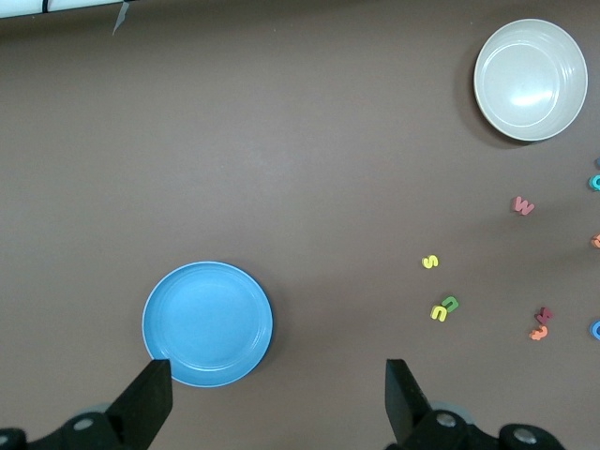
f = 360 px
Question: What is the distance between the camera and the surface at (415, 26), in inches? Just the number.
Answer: 23.4

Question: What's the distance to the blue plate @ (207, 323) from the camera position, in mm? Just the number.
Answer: 579

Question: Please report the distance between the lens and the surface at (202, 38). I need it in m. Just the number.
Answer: 0.565

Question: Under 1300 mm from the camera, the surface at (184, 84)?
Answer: yes

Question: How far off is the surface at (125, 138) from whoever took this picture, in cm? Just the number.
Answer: 56.2

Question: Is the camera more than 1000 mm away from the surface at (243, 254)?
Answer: no

